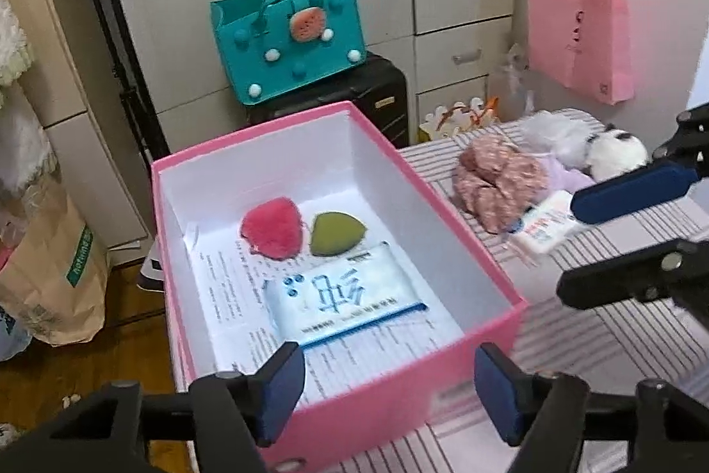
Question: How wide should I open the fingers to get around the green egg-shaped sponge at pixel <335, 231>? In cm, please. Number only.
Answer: 5.2

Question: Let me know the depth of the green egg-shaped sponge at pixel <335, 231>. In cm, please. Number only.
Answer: 44.9

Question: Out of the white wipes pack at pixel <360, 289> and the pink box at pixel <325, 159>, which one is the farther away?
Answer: pink box

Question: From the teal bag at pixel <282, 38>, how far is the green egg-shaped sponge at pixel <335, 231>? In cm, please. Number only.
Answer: 60.5

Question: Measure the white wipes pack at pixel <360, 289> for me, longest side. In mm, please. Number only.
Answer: 124

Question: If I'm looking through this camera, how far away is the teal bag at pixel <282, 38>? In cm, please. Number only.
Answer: 87.9

